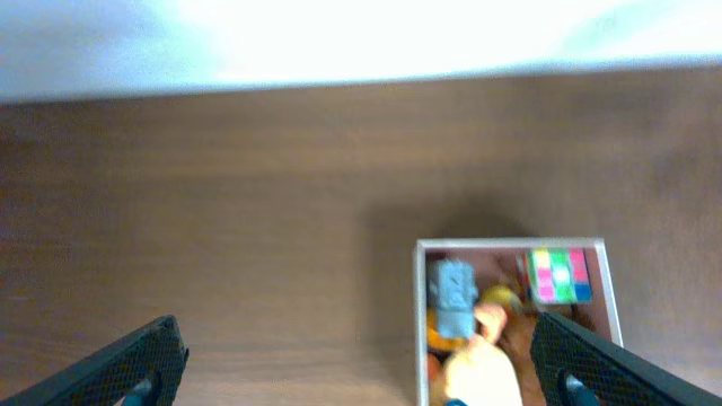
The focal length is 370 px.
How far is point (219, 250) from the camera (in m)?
0.502
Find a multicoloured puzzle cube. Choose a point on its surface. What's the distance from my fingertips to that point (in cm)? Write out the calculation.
Where the fingertips would meet: pixel (358, 333), depth ~ 9.5 cm
Multicoloured puzzle cube: pixel (560, 287), depth ~ 40.1 cm
Forward = object depth - fingertip depth = 40.1 - 9.5 = 30.6 cm
Right of the fingertips ~ 21.9 cm
Down from the fingertips ~ 5.8 cm
Total distance = sqrt(forward**2 + right**2 + down**2) = sqrt(30.6**2 + 21.9**2 + 5.8**2) = 38.1 cm
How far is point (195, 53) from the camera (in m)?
0.499
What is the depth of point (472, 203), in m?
0.494
